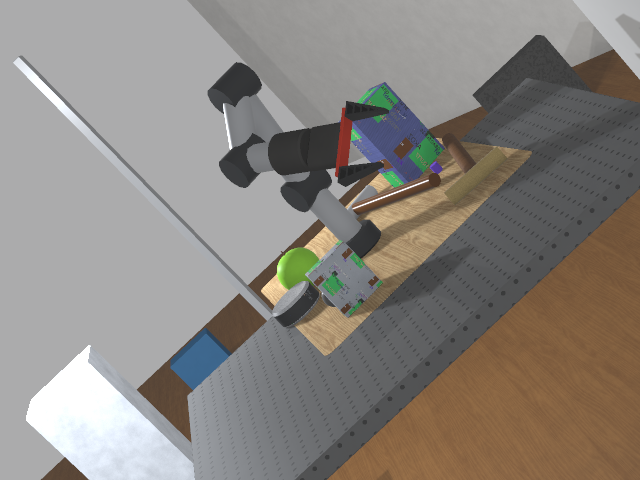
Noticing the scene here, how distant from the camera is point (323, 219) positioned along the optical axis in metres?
2.255

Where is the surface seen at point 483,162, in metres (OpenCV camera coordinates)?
(0.256, -0.121, 2.072)

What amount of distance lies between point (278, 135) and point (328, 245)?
46.5cm

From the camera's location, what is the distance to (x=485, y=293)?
170.0 centimetres

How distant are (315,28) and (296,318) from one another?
14.637ft

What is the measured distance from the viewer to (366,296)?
2052mm

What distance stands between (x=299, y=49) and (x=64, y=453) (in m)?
3.723

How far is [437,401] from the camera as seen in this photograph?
3.853 m

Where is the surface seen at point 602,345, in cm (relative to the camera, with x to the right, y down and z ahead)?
(71.5, 26.7, 335.4)

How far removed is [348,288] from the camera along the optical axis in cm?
204.5

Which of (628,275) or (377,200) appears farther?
(628,275)

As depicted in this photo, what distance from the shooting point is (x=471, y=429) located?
353.9 centimetres

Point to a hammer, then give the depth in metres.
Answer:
(470, 168), 2.092 metres

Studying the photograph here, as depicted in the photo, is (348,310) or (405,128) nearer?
(348,310)

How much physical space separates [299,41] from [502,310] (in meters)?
5.165

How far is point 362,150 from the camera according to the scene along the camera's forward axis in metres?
2.414

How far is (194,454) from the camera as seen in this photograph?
2.094 m

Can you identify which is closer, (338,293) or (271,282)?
(338,293)
